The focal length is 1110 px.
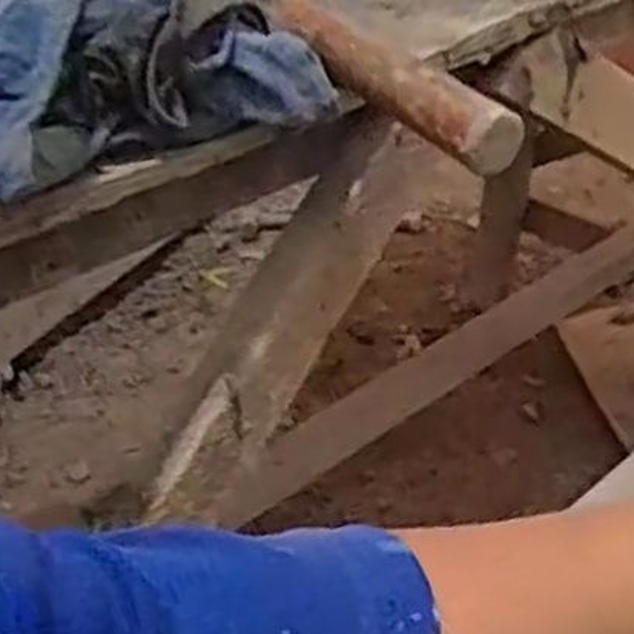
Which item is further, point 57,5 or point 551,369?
point 551,369

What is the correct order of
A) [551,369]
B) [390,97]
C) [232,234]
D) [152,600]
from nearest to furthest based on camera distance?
[152,600]
[390,97]
[551,369]
[232,234]

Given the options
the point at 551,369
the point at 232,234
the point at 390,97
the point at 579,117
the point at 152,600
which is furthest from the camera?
the point at 232,234

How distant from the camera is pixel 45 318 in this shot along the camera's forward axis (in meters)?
1.433

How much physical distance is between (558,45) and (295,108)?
225mm

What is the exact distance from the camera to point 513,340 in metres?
1.130

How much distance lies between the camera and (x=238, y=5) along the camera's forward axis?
473mm

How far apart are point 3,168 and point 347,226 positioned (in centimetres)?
20.5

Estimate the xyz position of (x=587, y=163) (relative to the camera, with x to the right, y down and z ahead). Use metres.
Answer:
(0.422, -0.239, 1.736)

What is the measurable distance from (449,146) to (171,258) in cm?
127.2

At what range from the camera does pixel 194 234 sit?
5.595 ft

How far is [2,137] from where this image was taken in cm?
43.3

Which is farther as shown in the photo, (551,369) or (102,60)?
(551,369)

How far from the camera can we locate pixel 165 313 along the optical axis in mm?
1652

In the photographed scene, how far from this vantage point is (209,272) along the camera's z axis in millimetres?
1719

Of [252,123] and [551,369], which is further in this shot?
[551,369]

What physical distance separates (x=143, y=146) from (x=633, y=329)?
1.161m

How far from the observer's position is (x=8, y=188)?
429 millimetres

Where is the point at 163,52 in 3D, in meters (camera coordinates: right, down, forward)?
(-0.063, -0.108, 0.461)

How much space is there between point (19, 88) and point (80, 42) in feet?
0.102

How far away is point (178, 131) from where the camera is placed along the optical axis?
49.1 centimetres

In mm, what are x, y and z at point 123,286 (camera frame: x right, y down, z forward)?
(-281, -44, 1618)

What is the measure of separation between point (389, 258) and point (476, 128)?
1171mm
